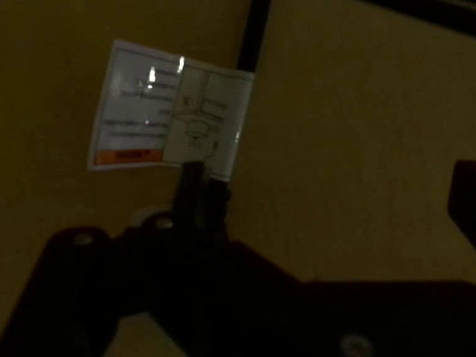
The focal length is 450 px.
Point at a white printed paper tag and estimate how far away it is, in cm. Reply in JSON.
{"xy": [171, 112], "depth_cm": 18.5}
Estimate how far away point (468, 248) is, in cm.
23.1
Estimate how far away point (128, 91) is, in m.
0.18
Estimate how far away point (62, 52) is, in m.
0.17
